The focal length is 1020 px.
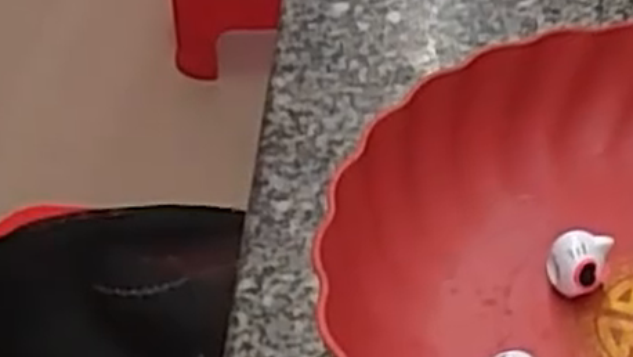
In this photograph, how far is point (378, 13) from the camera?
0.53 metres

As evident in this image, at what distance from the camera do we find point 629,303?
1.211ft

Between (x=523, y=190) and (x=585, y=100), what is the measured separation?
1.96 inches

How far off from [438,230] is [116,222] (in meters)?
0.31

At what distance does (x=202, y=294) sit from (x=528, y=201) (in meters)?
0.30

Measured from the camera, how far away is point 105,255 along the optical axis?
0.66m

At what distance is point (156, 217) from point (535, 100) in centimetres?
30.5

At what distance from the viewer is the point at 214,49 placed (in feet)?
6.09

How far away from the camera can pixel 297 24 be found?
1.720 ft

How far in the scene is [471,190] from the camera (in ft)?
1.33

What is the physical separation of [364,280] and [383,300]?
11 mm

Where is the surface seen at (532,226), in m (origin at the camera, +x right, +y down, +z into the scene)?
(0.088, 0.019, 0.407)

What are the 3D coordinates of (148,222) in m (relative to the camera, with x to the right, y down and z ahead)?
(-0.102, 0.028, 0.650)

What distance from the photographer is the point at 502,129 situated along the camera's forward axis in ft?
1.35

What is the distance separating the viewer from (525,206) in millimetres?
411

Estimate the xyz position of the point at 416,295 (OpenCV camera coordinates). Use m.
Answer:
(0.037, 0.043, 0.373)

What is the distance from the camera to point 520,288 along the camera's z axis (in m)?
0.38
